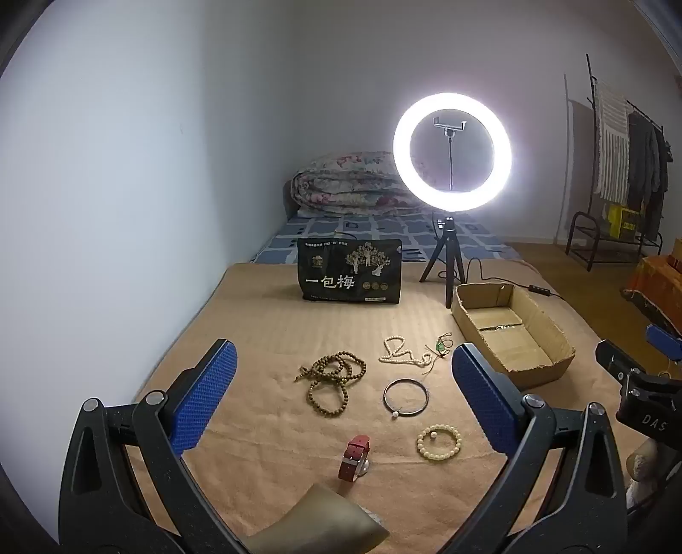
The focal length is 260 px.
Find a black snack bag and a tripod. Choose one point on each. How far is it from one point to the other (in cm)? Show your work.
Black snack bag: at (350, 270), depth ≈ 58.3 cm
Tripod: at (449, 245), depth ≈ 56.2 cm
Difference across the image ≈ 23.4 cm
Depth difference = 58.3 - 56.2 = 2.1 cm
Total distance = sqrt(difference across the image^2 + depth difference^2) = sqrt(23.4^2 + 2.1^2) = 23.5 cm
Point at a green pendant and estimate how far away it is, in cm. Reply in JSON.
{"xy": [441, 347], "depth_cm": 44.4}
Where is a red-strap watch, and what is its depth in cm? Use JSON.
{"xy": [354, 458], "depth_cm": 23.0}
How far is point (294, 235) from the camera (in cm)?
110.1
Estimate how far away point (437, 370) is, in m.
0.395
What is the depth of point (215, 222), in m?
0.665
